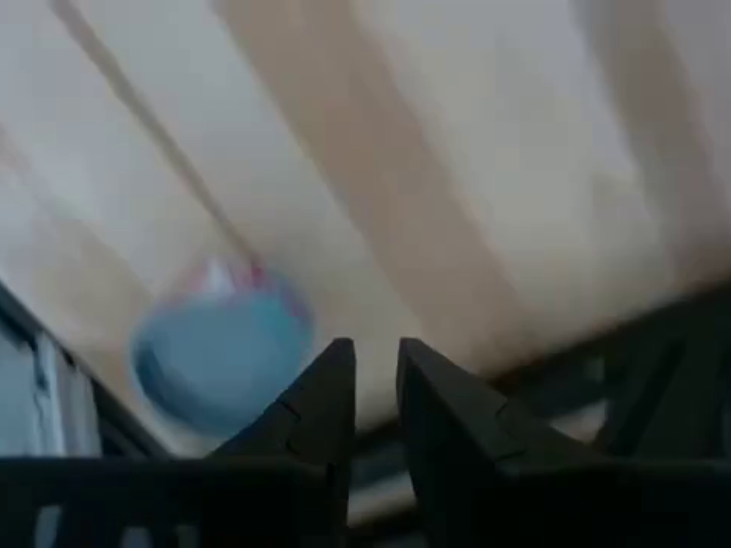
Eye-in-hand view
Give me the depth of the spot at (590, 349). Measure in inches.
It's about 8.2 in away.

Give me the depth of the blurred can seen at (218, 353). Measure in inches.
It's about 8.9 in away.

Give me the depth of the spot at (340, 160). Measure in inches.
It's about 7.0 in away.

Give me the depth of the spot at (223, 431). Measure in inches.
It's about 9.6 in away.

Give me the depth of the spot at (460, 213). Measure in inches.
It's about 7.3 in away.

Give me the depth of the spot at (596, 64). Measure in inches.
It's about 6.3 in away.

